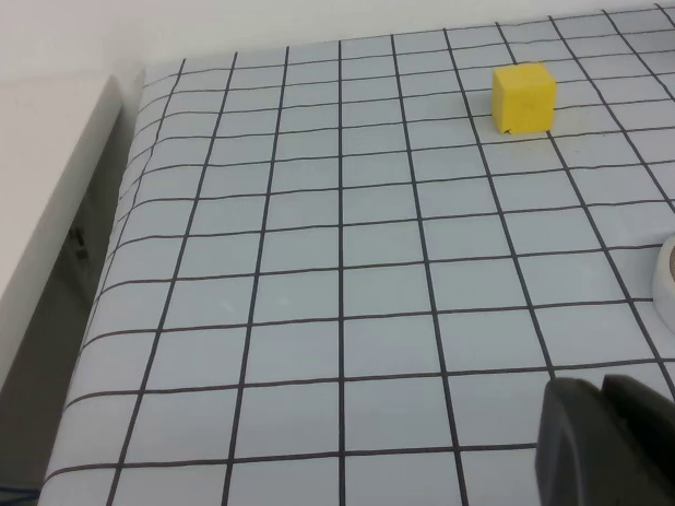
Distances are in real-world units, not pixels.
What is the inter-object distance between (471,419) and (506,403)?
18 mm

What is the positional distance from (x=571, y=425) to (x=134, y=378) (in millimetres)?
266

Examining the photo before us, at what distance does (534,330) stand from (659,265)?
0.232 ft

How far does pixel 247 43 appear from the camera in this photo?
0.622 metres

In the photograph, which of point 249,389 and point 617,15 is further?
point 617,15

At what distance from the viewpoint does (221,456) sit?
0.286 metres

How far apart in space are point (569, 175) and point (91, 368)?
30.2 centimetres

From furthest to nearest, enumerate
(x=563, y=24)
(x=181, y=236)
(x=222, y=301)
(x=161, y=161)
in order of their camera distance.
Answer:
(x=563, y=24) → (x=161, y=161) → (x=181, y=236) → (x=222, y=301)

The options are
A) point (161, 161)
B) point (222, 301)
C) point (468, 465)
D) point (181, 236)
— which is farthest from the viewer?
point (161, 161)

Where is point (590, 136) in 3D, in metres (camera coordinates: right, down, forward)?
(0.171, -0.079, 0.454)

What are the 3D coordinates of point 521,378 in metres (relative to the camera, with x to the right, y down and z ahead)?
(0.083, 0.057, 0.301)

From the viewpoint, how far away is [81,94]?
1.957 ft

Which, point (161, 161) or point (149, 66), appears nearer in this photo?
point (161, 161)

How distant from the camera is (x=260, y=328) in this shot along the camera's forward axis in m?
0.342

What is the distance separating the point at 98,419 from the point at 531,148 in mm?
315

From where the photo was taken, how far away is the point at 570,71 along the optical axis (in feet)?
1.737

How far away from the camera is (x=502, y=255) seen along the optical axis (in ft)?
1.205

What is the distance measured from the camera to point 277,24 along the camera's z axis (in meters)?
0.613

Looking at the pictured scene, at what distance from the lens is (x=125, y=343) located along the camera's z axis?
0.343 m

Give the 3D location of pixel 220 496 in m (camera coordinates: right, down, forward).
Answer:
(-0.048, 0.099, 0.272)

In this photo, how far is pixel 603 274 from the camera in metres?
0.348

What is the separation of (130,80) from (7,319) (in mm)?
321

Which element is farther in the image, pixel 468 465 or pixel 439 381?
pixel 439 381
